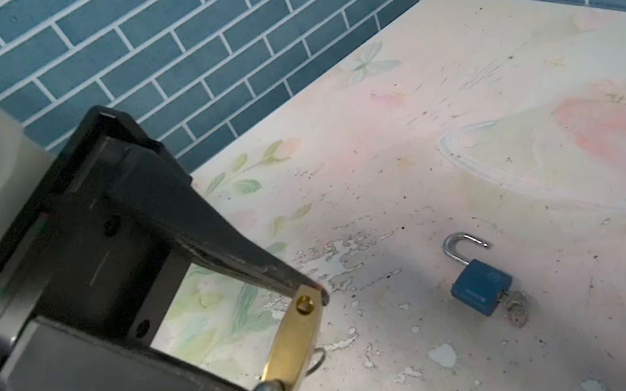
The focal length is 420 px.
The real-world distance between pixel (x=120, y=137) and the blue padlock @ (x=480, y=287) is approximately 286mm.
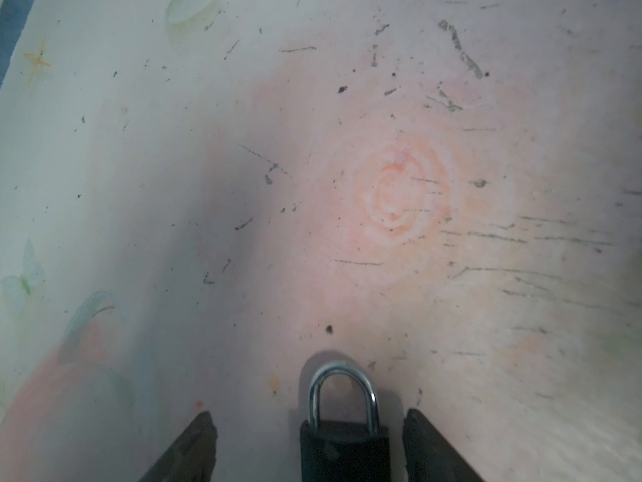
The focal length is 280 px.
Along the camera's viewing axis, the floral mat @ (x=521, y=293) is 94mm out.
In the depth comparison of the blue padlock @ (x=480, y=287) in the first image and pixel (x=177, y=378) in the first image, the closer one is pixel (x=177, y=378) in the first image.
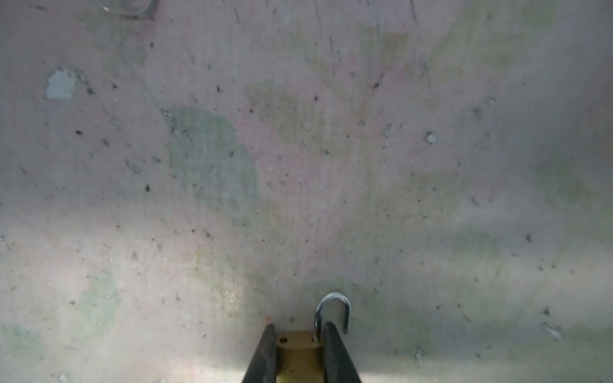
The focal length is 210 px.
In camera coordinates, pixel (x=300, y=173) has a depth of 87mm.
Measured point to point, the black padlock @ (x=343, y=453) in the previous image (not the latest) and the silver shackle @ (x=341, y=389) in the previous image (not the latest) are 20mm apart.
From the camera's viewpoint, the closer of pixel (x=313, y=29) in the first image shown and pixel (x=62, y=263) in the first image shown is pixel (x=62, y=263) in the first image shown.
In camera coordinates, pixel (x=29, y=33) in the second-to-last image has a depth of 206mm.
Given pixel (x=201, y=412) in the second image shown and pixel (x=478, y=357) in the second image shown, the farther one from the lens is pixel (x=201, y=412) in the second image shown.
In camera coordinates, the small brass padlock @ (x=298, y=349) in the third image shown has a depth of 85mm.
